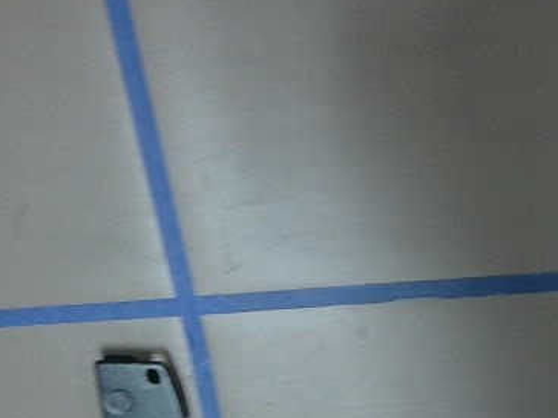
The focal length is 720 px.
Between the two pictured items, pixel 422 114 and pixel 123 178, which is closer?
pixel 422 114

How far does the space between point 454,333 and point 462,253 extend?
0.043 meters

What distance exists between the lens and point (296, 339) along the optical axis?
14.09 inches

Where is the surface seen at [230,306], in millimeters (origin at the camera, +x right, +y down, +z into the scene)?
(-24, 49, 355)

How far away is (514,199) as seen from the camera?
321 mm

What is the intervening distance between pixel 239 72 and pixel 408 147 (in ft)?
0.264

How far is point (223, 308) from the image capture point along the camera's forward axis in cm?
35.5

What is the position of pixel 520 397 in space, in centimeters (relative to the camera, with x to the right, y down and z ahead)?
(12.3, 9.6, 35.8)

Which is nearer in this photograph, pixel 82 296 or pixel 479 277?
pixel 479 277

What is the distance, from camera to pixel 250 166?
327 mm

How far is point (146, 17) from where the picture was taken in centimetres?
30.8

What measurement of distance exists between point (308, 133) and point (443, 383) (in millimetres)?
147

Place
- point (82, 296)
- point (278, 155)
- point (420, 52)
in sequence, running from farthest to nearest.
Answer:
point (82, 296)
point (278, 155)
point (420, 52)

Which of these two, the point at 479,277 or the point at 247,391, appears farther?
the point at 247,391

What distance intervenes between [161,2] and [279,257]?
0.411ft

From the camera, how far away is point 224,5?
0.994ft

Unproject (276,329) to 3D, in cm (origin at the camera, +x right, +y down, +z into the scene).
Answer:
(-0.1, 6.1, 35.7)

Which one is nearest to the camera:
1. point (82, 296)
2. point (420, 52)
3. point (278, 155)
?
point (420, 52)

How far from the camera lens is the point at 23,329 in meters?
0.369

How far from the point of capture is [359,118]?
31.5 centimetres

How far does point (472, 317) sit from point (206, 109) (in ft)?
0.528

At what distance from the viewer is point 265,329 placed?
14.08 inches
